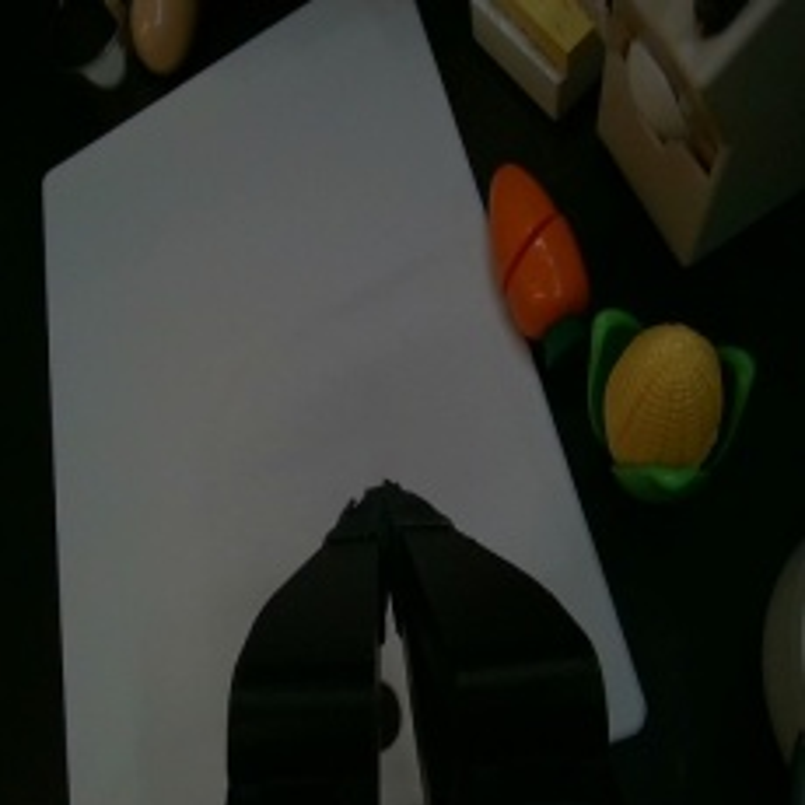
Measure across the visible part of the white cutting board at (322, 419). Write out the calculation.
Real size ~ 27.6 cm
Edges: (58, 506), (527, 353)
Apparent size = sqrt((527 - 58)**2 + (506 - 353)**2) = 493 px
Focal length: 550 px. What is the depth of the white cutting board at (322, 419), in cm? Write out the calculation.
Depth = focal length * real size / apparent size = 550 * 27.6 / 493 = 30.8 cm
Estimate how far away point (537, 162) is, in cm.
29.9
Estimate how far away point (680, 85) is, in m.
0.188
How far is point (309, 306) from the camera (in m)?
0.315
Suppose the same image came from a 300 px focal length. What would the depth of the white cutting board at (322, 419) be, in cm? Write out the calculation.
Depth = focal length * real size / apparent size = 300 * 27.6 / 493 = 16.8 cm
